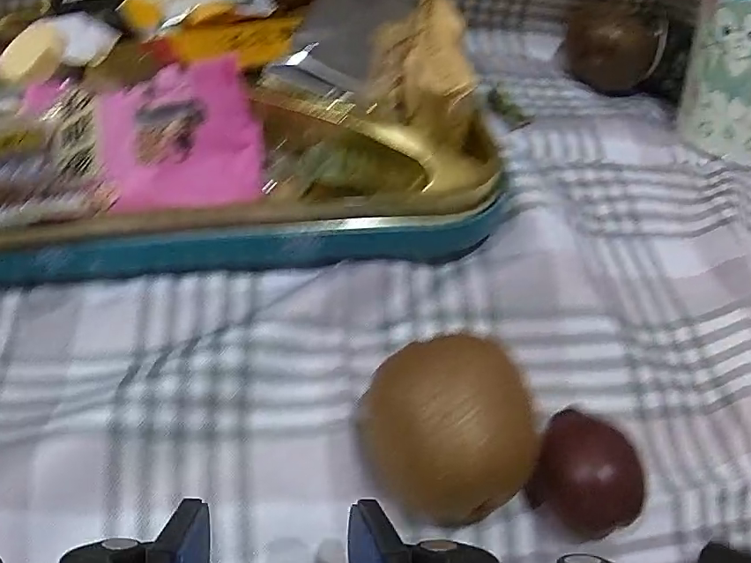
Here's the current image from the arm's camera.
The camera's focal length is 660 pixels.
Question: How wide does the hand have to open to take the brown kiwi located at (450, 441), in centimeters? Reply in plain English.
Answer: The width across the brown kiwi located at (450, 441) works out to 5.3 centimeters.

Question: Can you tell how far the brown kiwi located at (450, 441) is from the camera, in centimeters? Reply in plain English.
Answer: Looking through the camera, the brown kiwi located at (450, 441) is about 18.3 centimeters away.

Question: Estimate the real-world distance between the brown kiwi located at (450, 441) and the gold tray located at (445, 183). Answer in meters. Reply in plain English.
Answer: In the real scene, the brown kiwi located at (450, 441) and the gold tray located at (445, 183) are separated by 0.114 meters, point to point.

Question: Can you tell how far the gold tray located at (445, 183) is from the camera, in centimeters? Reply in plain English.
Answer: The gold tray located at (445, 183) is at a depth of 24.8 centimeters.

